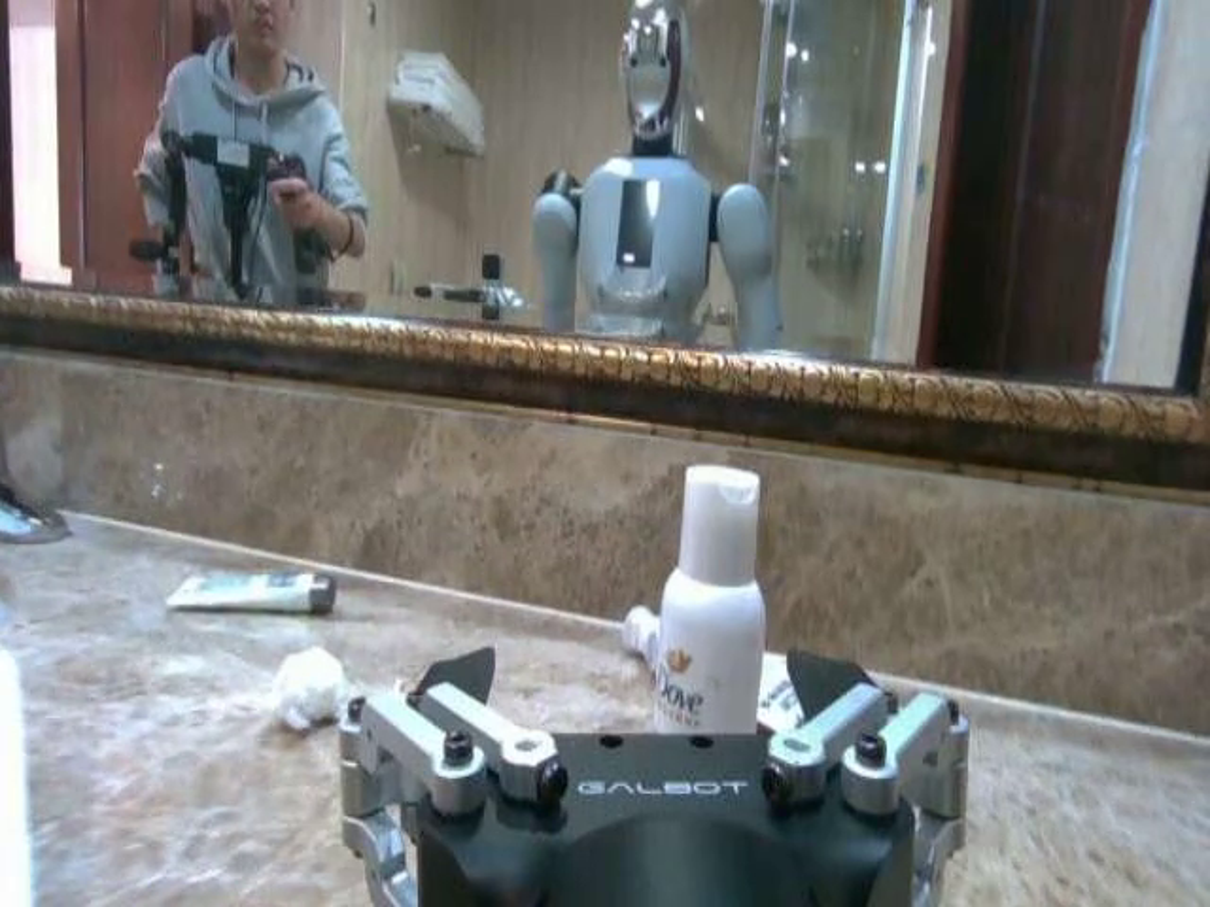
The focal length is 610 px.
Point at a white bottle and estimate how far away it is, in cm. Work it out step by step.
Position in the image: (711, 613)
Edges: (665, 598), (763, 604)
Size in the image = sqrt((763 - 665)^2 + (604 - 598)^2) = 98 px
True size: about 3.5 cm
Depth = focal length * true size / size in the image = 610 * 3.5 / 98 = 21.8 cm
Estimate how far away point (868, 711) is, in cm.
13.8
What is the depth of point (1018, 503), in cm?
41.8
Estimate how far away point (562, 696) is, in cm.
40.6
